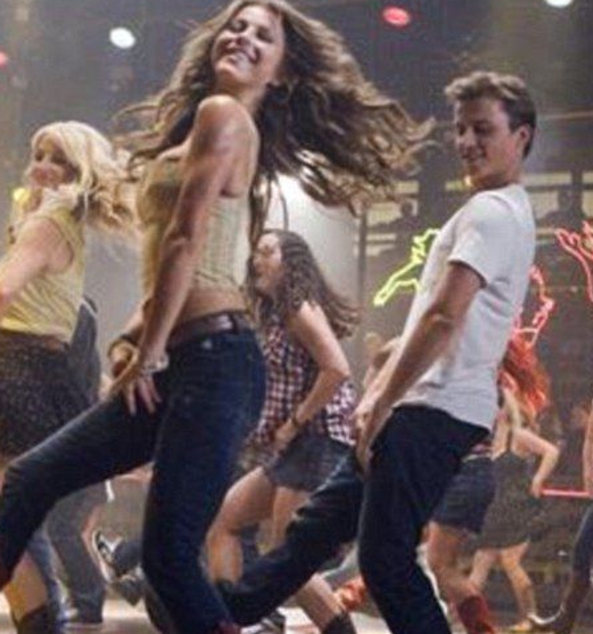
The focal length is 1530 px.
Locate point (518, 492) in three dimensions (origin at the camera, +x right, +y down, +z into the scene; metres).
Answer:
(1.16, 0.92, 8.00)

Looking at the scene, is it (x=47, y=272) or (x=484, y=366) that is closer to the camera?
(x=484, y=366)

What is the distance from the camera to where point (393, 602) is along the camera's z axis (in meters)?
3.06

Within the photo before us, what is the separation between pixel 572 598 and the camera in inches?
257

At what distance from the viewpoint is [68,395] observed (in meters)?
3.83

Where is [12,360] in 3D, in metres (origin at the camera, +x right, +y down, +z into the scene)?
(-0.71, 0.11, 3.81)

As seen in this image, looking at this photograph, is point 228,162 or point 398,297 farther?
point 398,297

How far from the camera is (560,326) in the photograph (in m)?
13.7

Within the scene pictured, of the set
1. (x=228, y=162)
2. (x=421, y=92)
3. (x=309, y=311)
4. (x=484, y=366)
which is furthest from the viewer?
(x=421, y=92)

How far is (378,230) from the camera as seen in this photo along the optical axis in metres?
15.2

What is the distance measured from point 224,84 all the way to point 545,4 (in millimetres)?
10463

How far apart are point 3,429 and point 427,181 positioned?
11.3 meters

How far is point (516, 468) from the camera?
817 centimetres

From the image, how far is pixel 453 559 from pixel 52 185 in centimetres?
228

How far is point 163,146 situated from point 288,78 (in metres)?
0.29

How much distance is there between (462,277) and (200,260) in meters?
0.58

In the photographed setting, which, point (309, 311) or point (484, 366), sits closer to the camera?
point (484, 366)

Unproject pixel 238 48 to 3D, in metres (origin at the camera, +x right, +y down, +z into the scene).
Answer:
(-0.11, -0.51, 2.95)

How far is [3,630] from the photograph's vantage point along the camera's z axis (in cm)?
589

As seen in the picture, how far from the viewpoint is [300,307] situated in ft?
15.8

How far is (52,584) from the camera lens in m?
4.60

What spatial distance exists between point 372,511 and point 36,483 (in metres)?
0.70

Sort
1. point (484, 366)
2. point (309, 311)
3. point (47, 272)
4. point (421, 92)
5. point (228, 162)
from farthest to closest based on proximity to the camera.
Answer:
point (421, 92), point (309, 311), point (47, 272), point (484, 366), point (228, 162)
